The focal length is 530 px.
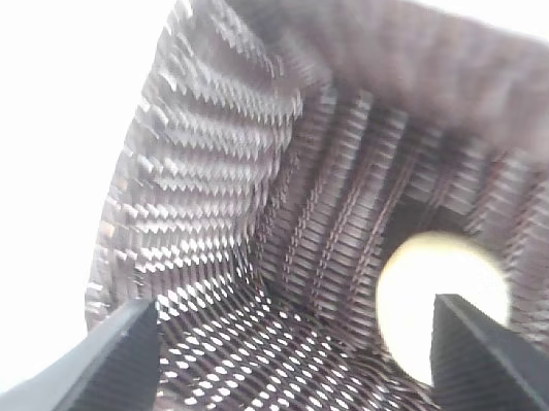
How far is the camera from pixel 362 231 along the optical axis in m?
0.294

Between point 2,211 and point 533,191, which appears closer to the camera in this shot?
point 533,191

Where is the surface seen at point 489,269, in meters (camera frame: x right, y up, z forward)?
(0.109, -0.032, 0.269)

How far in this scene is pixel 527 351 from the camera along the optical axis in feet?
0.296

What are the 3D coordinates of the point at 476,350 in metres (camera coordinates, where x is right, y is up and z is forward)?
(0.037, -0.026, 0.096)

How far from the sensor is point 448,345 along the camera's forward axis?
11.0 centimetres

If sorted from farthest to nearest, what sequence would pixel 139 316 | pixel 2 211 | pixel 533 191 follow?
1. pixel 2 211
2. pixel 533 191
3. pixel 139 316

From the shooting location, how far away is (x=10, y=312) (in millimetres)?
389

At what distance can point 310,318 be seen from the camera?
1.004 ft

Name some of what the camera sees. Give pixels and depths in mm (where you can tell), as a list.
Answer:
- pastry (415, 294): 282 mm
- basket wall (220, 170)

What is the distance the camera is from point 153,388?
11.8cm

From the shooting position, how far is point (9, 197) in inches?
15.48

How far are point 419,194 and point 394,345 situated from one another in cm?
8.3

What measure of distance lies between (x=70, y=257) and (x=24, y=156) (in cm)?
8.5

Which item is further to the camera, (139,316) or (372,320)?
(372,320)

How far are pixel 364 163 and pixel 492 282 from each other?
9.1 cm

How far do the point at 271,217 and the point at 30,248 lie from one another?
0.185 meters

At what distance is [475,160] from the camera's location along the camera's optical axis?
0.273 meters
